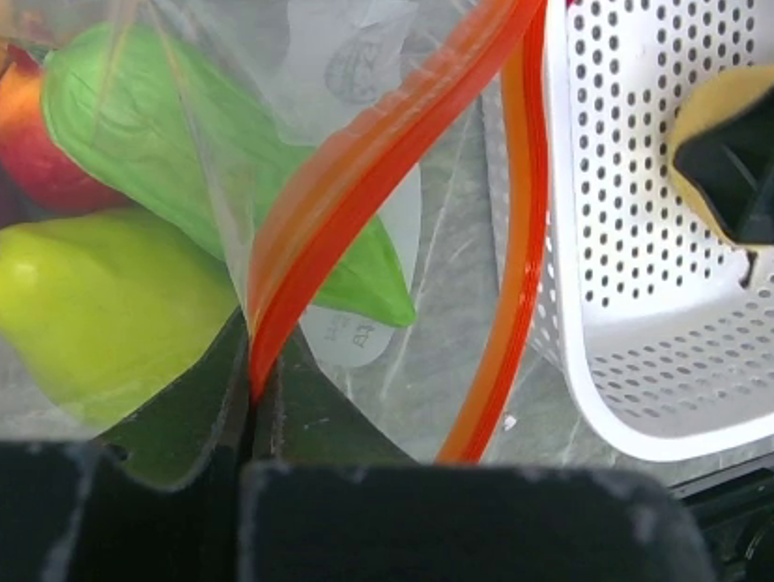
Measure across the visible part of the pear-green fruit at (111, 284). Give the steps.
Actual span ≈ 5.8 cm
Endpoints: (21, 355), (180, 231)
Span in the image = √((180 - 21)² + (355 - 231)²) = 202 px
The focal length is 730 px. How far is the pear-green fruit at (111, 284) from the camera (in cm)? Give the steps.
Depth = focal length · actual span / span in the image = 730 · 5.8 / 202 = 21.0 cm
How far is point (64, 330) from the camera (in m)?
0.21
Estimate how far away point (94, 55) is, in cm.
20.3
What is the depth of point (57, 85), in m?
0.20
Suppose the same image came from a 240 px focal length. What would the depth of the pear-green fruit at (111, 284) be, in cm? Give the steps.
Depth = focal length · actual span / span in the image = 240 · 5.8 / 202 = 6.9 cm
